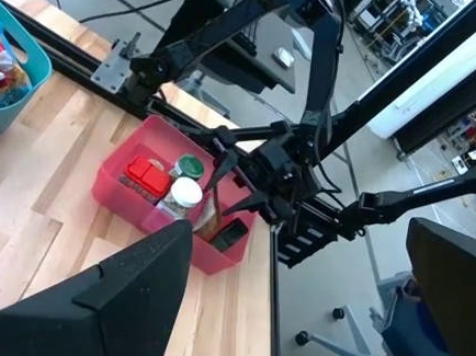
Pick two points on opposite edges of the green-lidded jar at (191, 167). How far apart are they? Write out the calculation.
Actual size ≈ 4.5 cm
Opposite edges: (174, 167), (203, 168)
Size in pixels = sqrt((203 - 174)^2 + (168 - 167)^2) = 29 px
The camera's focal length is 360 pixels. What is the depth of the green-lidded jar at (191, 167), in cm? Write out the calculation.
Depth = focal length * actual size / size in pixels = 360 * 4.5 / 29 = 55.9 cm
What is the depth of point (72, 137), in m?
0.569
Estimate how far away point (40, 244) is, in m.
0.440
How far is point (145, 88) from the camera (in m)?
0.667
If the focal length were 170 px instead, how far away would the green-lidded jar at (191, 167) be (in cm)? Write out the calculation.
Depth = focal length * actual size / size in pixels = 170 * 4.5 / 29 = 26.4 cm
